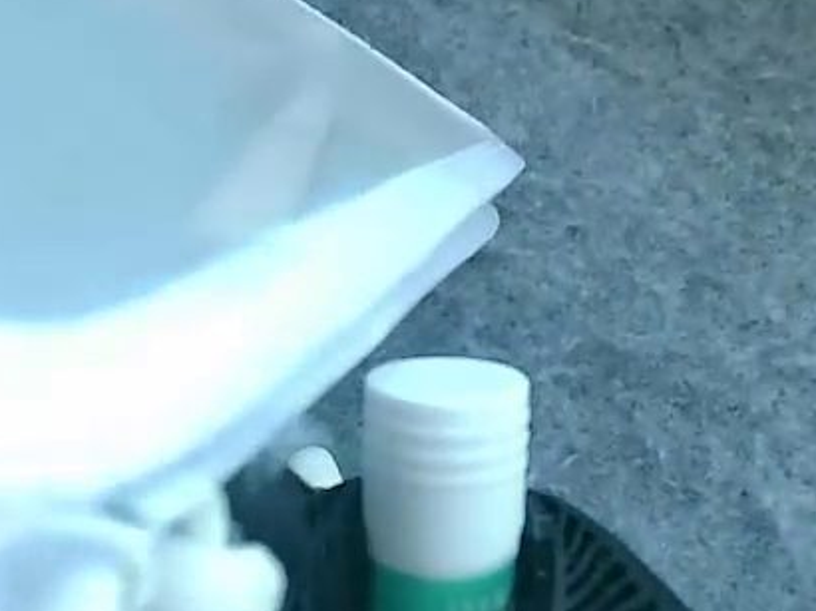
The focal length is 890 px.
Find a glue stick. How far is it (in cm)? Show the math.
Location: (446, 420)
Edge pixels: (373, 586), (512, 586)
Size in the image = 512 − 373 = 139 px
Real size ≈ 1.8 cm
Depth = focal length × real size / size in the image = 890 × 1.8 / 139 = 11.5 cm
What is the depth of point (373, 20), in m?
0.241
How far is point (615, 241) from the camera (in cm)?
22.1
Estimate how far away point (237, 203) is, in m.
0.203
